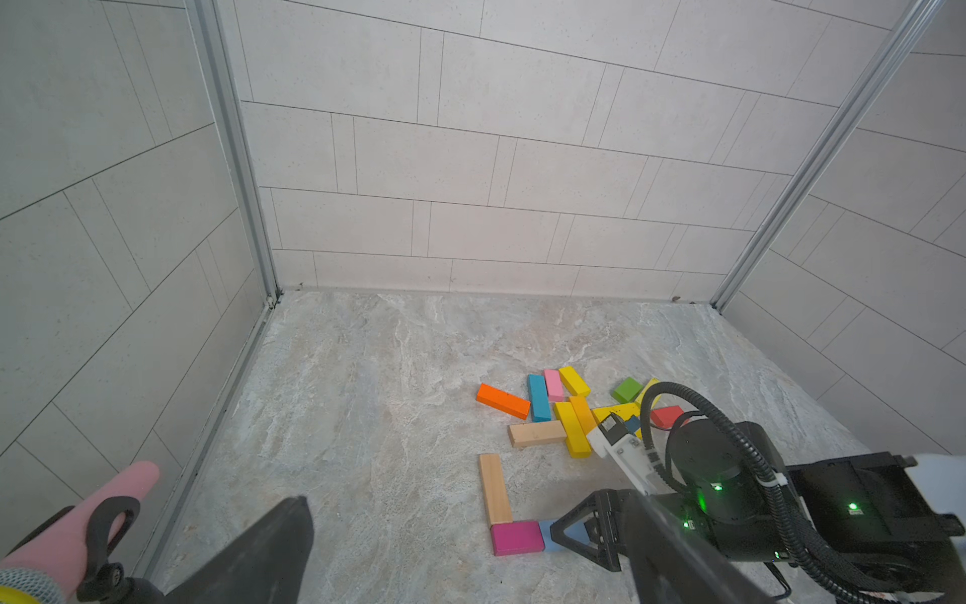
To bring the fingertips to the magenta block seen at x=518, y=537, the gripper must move 5.8 cm right, 30.8 cm down and 18.3 cm forward.
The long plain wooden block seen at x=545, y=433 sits 44.7 cm from the gripper's fingertips.
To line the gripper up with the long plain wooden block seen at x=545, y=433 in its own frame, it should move 11.5 cm right and 29.0 cm down.
